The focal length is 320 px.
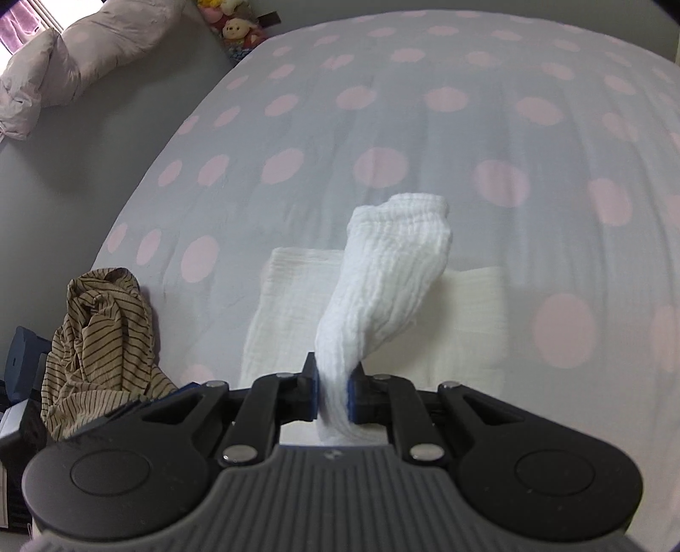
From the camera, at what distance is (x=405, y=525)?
3.9cm

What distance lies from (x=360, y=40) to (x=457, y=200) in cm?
52.7

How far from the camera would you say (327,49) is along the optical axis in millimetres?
579

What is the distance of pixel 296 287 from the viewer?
0.320 meters

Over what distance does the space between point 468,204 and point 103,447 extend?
341mm

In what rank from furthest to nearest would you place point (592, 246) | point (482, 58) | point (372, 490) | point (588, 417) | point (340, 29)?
point (340, 29), point (482, 58), point (592, 246), point (588, 417), point (372, 490)

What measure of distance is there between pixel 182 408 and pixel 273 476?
37 mm

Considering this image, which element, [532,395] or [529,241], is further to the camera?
[529,241]

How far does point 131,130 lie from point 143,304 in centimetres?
123.6

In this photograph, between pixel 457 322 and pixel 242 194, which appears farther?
pixel 242 194

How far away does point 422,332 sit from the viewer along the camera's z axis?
244 mm

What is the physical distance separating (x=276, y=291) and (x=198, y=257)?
6.24 inches

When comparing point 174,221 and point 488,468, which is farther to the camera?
point 174,221

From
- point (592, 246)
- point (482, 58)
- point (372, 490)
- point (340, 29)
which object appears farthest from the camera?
point (340, 29)

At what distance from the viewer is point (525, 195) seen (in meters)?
0.290

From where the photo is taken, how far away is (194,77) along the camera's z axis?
1291mm

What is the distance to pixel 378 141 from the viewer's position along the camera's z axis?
0.387 metres

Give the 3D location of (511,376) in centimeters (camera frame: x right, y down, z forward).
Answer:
(14.4, 7.6, 22.7)

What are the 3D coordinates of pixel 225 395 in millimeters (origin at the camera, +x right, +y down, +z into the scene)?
(-32, 32, 83)

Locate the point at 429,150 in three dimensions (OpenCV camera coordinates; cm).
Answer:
(11.2, -16.7, 35.5)

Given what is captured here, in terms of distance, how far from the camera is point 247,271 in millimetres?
363

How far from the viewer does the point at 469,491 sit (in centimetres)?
4.5

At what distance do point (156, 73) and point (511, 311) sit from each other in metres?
1.692
